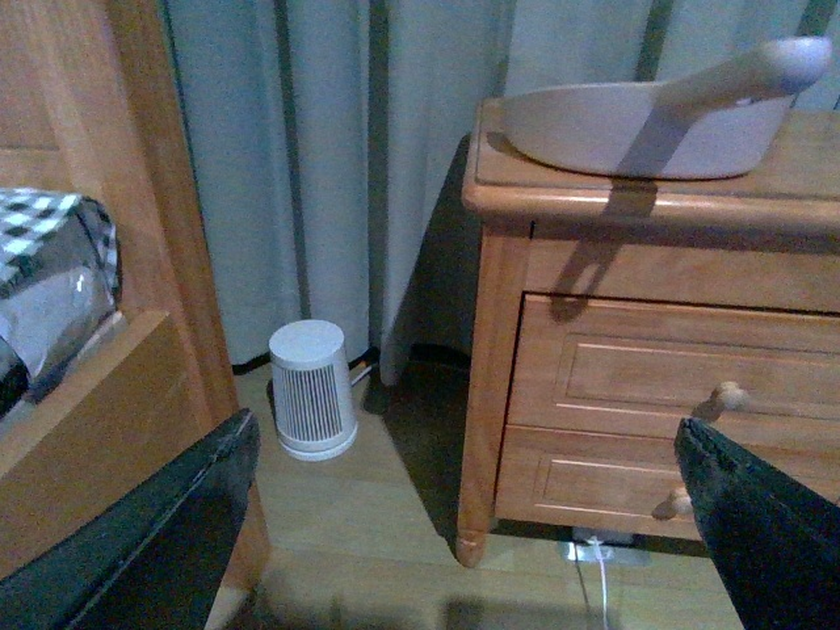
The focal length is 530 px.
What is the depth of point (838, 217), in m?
0.37
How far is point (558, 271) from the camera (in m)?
0.42
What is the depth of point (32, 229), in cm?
32.9
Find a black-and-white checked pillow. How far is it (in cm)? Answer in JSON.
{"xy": [29, 225], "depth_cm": 33.4}
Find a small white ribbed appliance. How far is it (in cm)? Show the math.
Pixel: (313, 391)
Opposite edges: (300, 321), (321, 460)
Apparent size = sqrt((321 - 300)^2 + (460 - 321)^2) = 141 px
Physical size ≈ 22.3 cm
Depth = focal length * physical size / apparent size = 530 * 22.3 / 141 = 83.8 cm
